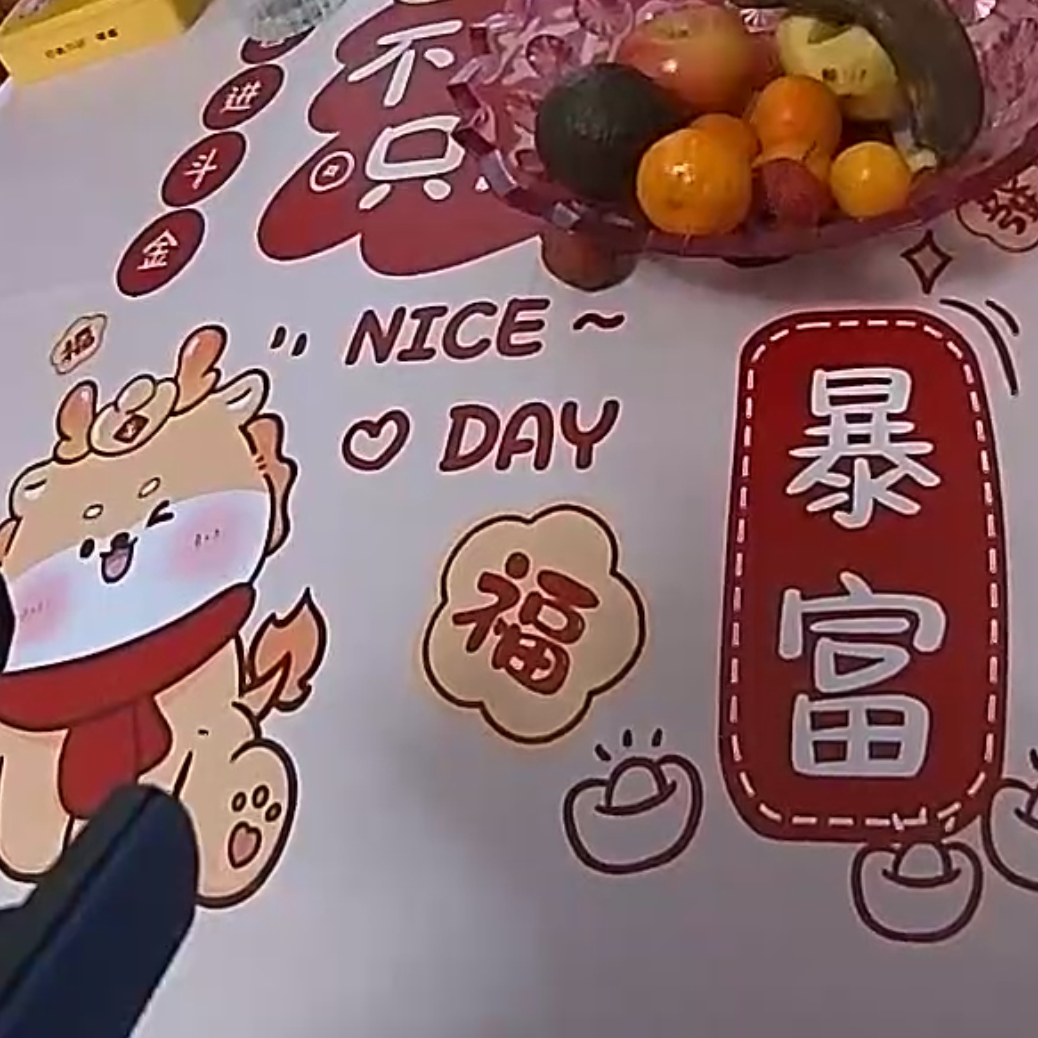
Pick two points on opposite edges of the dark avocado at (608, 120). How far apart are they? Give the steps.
Actual size ≈ 5.5 cm
Opposite edges: (564, 191), (639, 72)
Apparent size = √((639 − 564)² + (191 − 72)²) = 141 px
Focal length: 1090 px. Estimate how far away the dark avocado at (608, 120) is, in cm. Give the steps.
Distance from the camera = focal length × actual size / apparent size = 1090 × 5.5 / 141 = 42.5 cm
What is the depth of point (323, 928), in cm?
32.9
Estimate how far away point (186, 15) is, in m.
0.69
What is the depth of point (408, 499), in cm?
41.8
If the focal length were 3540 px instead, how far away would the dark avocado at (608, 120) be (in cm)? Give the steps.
Distance from the camera = focal length × actual size / apparent size = 3540 × 5.5 / 141 = 138.1 cm
